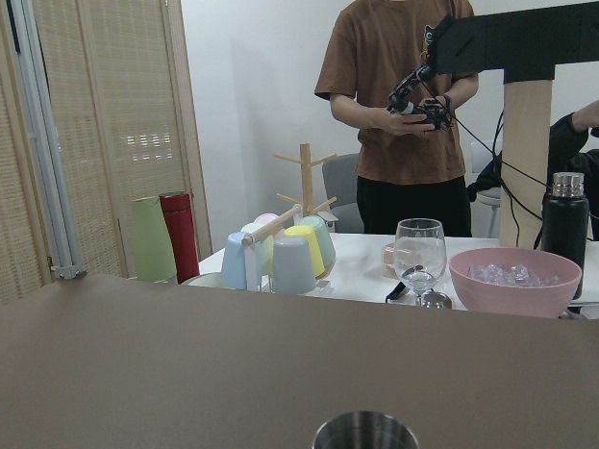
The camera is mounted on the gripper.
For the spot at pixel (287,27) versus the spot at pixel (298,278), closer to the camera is the spot at pixel (298,278).
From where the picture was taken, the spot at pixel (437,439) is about 36 cm away.
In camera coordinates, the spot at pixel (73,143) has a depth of 140 cm.
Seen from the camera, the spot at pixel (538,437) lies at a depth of 35 cm.
